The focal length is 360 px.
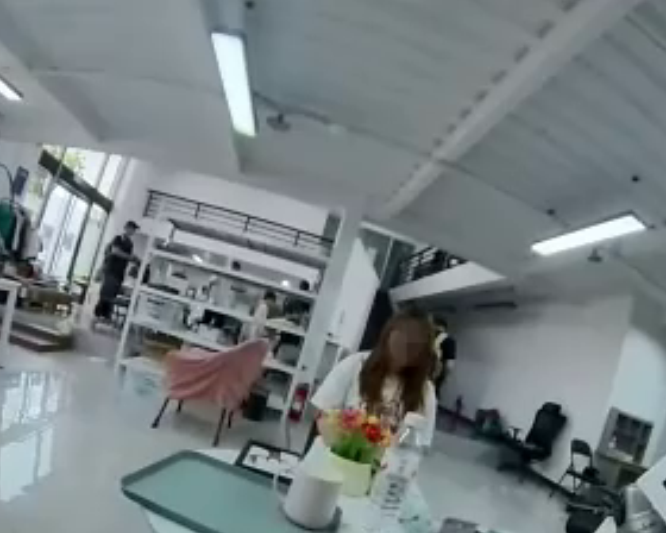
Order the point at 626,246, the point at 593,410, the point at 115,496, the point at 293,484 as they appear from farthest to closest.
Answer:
1. the point at 593,410
2. the point at 626,246
3. the point at 115,496
4. the point at 293,484

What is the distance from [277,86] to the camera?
2.995 m

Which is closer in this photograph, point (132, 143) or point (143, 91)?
point (143, 91)

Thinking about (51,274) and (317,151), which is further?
(51,274)

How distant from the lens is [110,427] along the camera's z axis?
6.564 feet

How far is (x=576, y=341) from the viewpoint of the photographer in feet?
15.337

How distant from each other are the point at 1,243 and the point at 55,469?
4655mm

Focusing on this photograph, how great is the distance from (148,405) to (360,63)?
3.125 m

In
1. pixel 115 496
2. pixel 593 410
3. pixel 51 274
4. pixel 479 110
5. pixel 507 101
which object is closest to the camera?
pixel 115 496

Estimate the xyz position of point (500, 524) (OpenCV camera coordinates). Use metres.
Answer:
(1.497, 2.089, 2.387)

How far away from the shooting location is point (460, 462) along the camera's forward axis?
162.32 inches

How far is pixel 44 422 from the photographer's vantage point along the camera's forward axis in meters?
1.707

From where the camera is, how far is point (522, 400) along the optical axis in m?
5.076

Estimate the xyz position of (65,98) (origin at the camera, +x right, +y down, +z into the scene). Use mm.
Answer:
(-2710, -1939, 3265)

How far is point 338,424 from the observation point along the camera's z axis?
69.4 cm

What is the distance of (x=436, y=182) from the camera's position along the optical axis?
377.0cm

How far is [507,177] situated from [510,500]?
10.685ft

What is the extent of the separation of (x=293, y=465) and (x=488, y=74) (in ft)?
8.348

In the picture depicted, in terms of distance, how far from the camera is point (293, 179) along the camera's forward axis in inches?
178.55

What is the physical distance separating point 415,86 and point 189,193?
13.044 feet

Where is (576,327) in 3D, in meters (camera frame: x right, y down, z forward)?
(3.584, 0.708, 4.758)

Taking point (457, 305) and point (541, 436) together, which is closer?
point (541, 436)

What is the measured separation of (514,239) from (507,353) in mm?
2380
